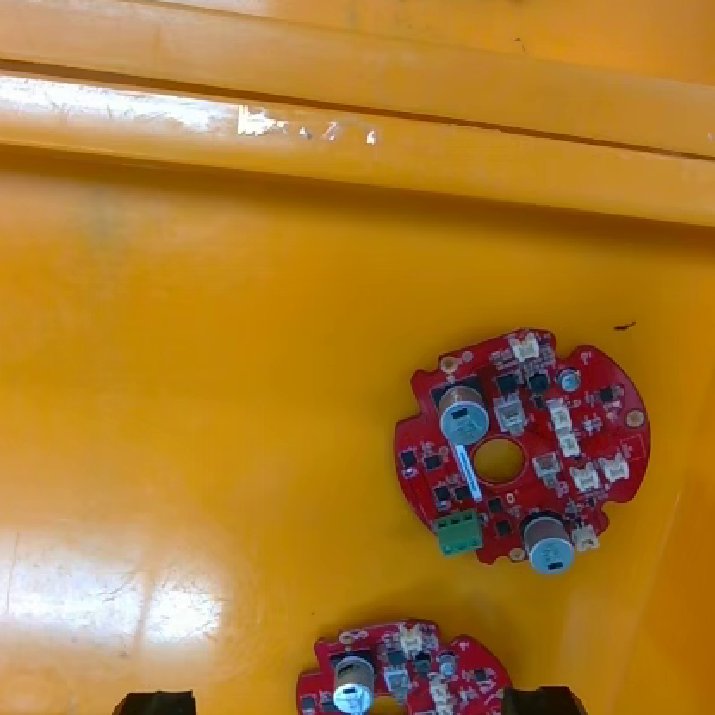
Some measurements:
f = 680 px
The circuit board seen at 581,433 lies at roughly 241 mm from the camera.
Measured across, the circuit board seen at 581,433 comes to 90 mm.
